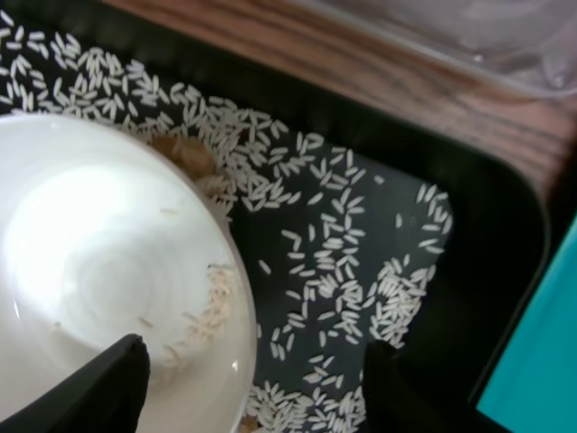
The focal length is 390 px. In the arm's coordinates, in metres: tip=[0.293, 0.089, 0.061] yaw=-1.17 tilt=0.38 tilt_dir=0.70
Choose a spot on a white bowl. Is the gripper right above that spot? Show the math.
White bowl: pixel (48, 236)
Spot straight below the gripper: (273, 284)
Gap right in the picture: about -0.084 m
Gap up in the picture: about 0.020 m
Picture right, in the arm's axes = (cos(yaw), sin(yaw)) = (cos(-1.17), sin(-1.17)) = (0.390, -0.921)
Picture up, in the arm's axes = (-sin(yaw), cos(yaw)) = (0.921, 0.390)
Move = gap right * picture right + gap up * picture up = -0.084 * (0.390, -0.921) + 0.020 * (0.921, 0.390) = (-0.014, 0.085) m
Target = tip + move = (0.293, 0.089) + (-0.014, 0.085) = (0.279, 0.174) m
Length of the move = sqrt((-0.014)^2 + 0.085^2) = 0.086 m
Lined up (within 0.02 m)? 0.086 >= 0.02, so no
